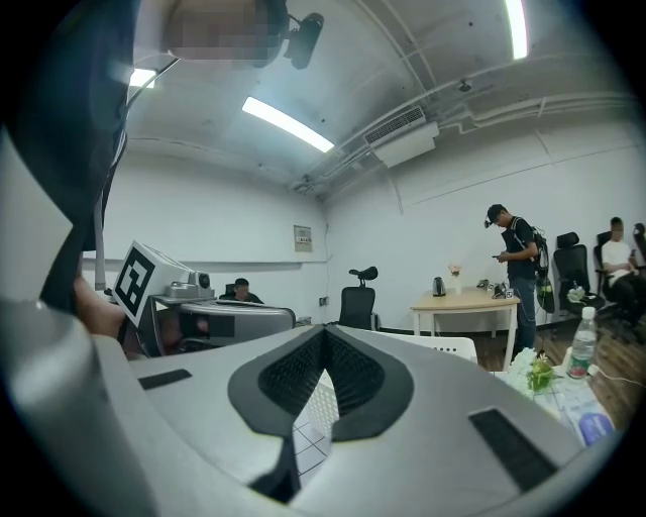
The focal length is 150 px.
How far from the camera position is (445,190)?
1876 millimetres

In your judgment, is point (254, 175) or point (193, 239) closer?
point (193, 239)

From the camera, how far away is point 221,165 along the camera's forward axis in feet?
7.063

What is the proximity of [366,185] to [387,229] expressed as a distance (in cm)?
103.0

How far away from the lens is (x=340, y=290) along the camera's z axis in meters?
3.368

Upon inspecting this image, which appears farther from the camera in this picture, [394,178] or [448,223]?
[394,178]

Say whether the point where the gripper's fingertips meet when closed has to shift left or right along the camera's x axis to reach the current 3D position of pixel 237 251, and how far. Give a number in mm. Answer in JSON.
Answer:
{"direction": "left", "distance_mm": 1401}

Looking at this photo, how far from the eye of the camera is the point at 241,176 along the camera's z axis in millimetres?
2415

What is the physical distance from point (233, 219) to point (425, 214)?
3.095 meters

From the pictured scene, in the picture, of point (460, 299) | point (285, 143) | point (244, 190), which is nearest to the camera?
point (460, 299)

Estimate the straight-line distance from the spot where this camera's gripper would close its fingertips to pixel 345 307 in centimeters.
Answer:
160.4

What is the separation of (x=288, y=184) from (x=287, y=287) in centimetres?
216.3

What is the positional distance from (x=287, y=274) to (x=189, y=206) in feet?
6.656

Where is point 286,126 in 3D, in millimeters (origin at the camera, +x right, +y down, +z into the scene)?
(-467, -1522, 1471)

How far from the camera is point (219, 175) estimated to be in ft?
6.977

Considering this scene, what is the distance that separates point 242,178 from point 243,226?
0.944 metres

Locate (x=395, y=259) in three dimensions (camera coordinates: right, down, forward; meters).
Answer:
(1.202, 0.075, 2.496)

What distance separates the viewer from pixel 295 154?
7.930 feet

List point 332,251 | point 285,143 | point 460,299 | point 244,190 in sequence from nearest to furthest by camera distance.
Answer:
point 460,299 < point 285,143 < point 244,190 < point 332,251

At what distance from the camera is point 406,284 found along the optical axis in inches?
92.50

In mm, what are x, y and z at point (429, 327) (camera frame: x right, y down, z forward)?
(1672, 1175, 2039)

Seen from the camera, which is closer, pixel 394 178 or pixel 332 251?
pixel 394 178

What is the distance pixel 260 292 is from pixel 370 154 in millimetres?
3264

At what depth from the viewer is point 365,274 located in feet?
4.829

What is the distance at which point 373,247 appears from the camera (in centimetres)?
280.1

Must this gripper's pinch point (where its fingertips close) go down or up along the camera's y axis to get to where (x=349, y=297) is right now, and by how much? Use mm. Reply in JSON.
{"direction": "down", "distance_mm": 404}

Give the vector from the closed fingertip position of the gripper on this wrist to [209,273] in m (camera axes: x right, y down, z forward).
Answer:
(-1.714, 0.221, 1.832)
